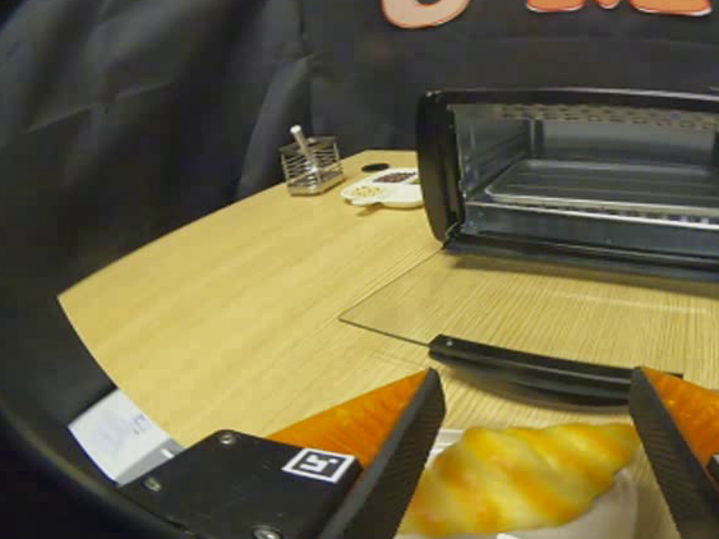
- If you measured from the camera, would the wooden table at (247, 305) or the white dish at (386, 190) be closer?
- The wooden table, by the look of it.
- Determine whether pixel (622, 210) or pixel (400, 298) is closer to the camera.
- Pixel (622, 210), by the look of it.
- How far into the scene is the toaster oven at (640, 184), counting from the camera, in meters? No need to be exact.
- Approximately 0.34 m.
- Does pixel (499, 309) or pixel (244, 304) sit farther from the camera?
- That would be pixel (244, 304).
